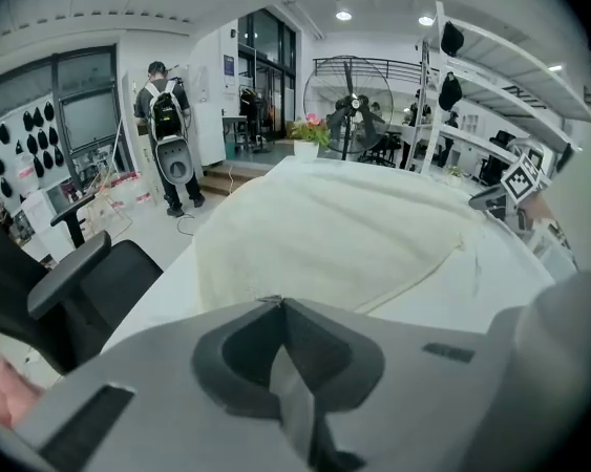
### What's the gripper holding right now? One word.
Nothing

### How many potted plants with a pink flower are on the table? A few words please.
Just one

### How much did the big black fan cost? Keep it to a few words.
Can't tell from the photo

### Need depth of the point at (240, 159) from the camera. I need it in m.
2.49 metres.

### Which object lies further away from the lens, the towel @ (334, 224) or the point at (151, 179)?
The point at (151, 179).

